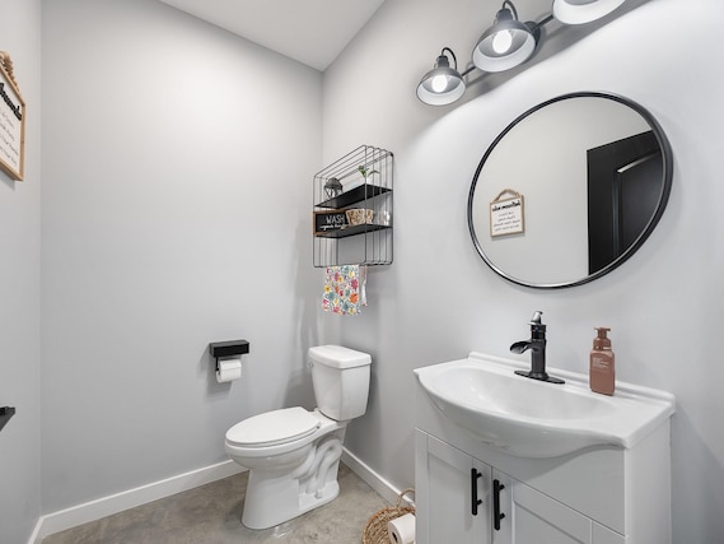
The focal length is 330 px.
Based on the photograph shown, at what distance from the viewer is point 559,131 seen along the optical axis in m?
1.12

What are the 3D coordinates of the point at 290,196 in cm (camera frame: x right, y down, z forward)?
(-50, -53, 232)

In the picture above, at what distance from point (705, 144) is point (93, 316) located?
8.12 ft

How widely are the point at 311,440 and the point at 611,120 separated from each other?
5.88 ft

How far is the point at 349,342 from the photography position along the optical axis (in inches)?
85.9

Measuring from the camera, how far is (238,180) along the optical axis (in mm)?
2116

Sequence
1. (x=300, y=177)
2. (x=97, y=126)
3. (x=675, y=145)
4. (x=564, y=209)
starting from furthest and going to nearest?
(x=300, y=177), (x=97, y=126), (x=564, y=209), (x=675, y=145)

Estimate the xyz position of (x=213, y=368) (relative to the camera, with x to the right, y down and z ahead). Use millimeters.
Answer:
(-900, 586, 2021)

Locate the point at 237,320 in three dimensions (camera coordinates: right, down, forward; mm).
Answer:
(-784, 305, 2101)

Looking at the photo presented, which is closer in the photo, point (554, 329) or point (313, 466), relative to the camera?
point (554, 329)

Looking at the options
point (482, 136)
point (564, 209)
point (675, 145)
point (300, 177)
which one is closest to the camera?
point (675, 145)

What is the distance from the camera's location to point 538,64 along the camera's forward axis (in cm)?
117

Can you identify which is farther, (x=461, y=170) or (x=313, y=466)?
(x=313, y=466)

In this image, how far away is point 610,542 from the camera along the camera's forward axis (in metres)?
0.70

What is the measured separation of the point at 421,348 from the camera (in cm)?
165

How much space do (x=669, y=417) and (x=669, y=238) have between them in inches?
18.7

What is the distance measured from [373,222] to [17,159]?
1480 mm

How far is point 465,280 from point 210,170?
1628 mm

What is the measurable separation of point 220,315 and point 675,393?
6.80 ft

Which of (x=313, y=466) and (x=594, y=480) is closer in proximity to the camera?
(x=594, y=480)

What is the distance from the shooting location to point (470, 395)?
46.4 inches

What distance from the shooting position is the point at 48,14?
1.62 m

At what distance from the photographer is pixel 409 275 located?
1735 mm
